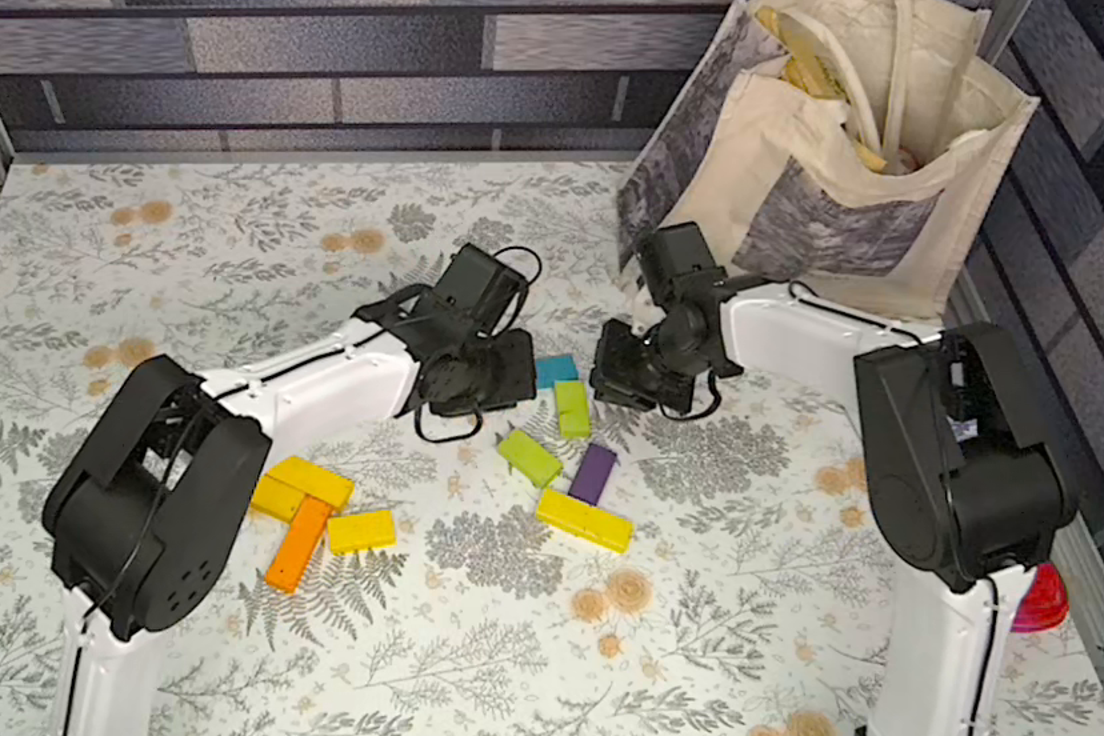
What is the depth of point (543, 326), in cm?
107.6
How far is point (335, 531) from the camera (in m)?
0.925
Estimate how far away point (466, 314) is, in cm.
76.2
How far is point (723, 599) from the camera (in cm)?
88.6
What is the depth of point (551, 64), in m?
1.172
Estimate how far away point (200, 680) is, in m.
0.838
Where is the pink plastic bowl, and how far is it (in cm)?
(1044, 603), 77.2 cm
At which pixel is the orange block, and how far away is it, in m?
(286, 571), 0.890 m
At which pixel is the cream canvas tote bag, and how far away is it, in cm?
(819, 132), 88.9 cm
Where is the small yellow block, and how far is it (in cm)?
(374, 530), 92.1 cm
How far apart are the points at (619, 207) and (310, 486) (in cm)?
50.7
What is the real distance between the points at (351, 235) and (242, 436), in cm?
64.6
